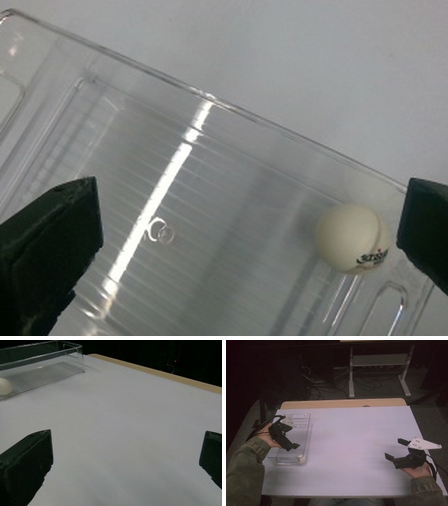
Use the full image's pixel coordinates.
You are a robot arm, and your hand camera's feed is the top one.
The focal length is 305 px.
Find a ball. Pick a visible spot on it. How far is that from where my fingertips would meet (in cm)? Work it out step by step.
Where the fingertips would meet: at (248, 188), depth: about 11.4 cm
Ball: at (353, 237), depth: about 15.9 cm
Ahead = object depth - fingertip depth = 15.9 - 11.4 = 4.5 cm
Right of the fingertips: about 5.9 cm
Down from the fingertips: about 2.9 cm
Total distance = sqrt(ahead^2 + right^2 + down^2) = sqrt(4.5^2 + 5.9^2 + 2.9^2) = 8.0 cm
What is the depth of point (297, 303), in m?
0.20
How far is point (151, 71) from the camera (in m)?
0.25
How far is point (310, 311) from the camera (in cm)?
19.7
